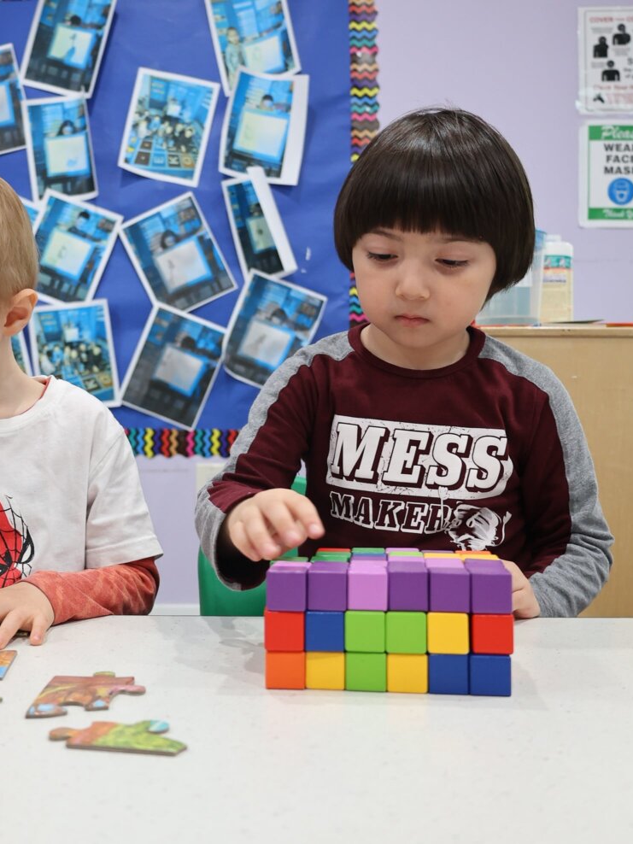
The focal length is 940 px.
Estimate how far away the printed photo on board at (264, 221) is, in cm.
257.8
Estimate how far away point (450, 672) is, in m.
0.635
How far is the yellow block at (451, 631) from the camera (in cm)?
63.3
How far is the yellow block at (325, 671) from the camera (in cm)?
64.4
